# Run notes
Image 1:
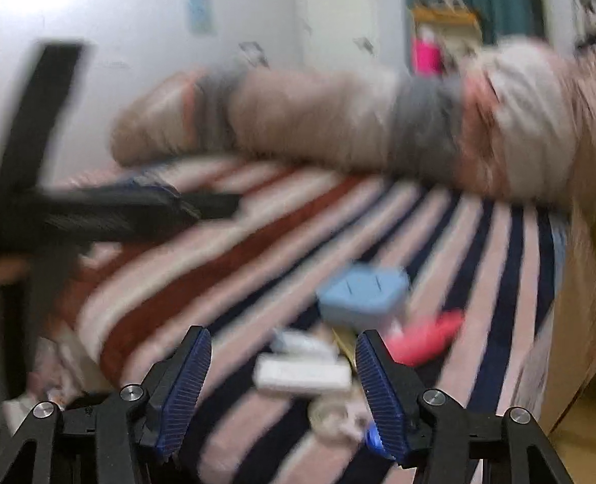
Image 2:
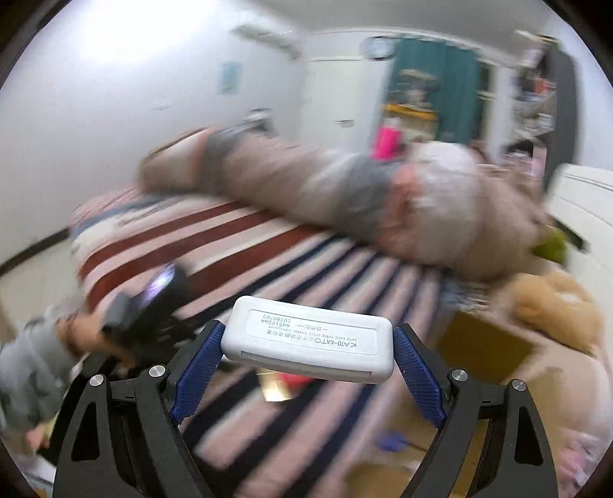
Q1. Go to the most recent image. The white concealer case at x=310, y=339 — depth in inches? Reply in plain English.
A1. The white concealer case at x=310, y=339 sits about 4.0 inches away.

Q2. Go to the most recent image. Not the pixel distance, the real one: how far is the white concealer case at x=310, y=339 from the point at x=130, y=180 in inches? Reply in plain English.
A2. Best guess: 95.6 inches.

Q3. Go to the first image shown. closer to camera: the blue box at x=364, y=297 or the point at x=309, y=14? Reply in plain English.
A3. Pretty sure it's the blue box at x=364, y=297.

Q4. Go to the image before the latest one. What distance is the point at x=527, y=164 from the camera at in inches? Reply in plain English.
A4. It's roughly 18.3 inches from the lens.

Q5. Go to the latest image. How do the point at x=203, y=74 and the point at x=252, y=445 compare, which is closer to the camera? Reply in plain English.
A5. Looks like the point at x=252, y=445.

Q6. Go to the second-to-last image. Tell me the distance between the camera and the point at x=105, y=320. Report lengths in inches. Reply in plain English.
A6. 13.6 inches or so.

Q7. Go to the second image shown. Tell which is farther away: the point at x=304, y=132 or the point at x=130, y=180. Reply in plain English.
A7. The point at x=304, y=132 is the farther one.

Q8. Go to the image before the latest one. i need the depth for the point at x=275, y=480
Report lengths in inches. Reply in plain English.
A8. Roughly 7.4 inches from the viewpoint.

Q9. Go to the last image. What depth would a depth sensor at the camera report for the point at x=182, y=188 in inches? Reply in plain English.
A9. Roughly 32.9 inches from the viewpoint.

